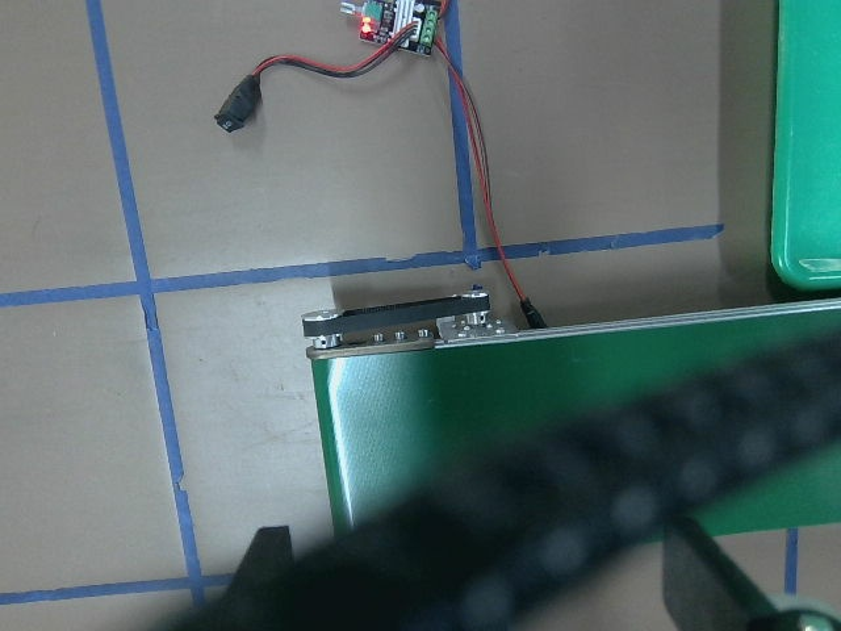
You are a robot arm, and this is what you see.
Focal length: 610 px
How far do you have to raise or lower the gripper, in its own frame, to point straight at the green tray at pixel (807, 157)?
up by 14.0 centimeters

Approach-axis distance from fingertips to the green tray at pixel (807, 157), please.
~29.1 centimeters

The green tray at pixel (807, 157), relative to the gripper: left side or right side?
right

